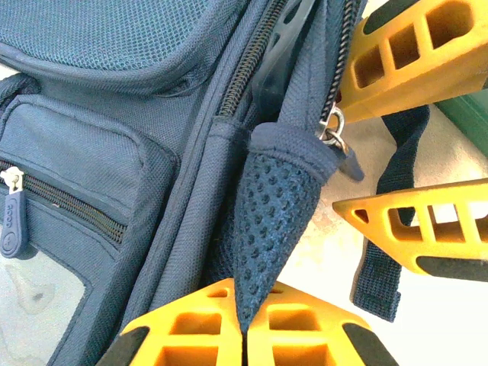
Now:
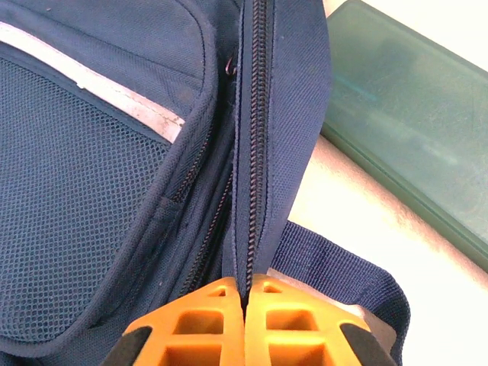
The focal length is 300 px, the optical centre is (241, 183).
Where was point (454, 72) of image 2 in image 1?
out of view
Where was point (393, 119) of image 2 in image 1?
out of view
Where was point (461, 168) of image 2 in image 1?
out of view
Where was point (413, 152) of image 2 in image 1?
out of view
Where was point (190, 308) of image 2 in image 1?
on the gripper
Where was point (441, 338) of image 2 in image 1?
out of view
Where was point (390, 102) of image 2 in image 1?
out of view
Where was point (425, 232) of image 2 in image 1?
out of view
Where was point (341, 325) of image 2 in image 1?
on the gripper
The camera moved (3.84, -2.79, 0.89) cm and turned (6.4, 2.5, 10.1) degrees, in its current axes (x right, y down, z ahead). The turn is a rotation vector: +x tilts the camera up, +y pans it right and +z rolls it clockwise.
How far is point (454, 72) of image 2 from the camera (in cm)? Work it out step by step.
In image 1: out of view, so can't triangulate
Depth ≈ 15.2 cm
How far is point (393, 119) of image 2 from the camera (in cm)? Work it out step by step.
In image 1: out of view, so can't triangulate
Depth ≈ 15.2 cm
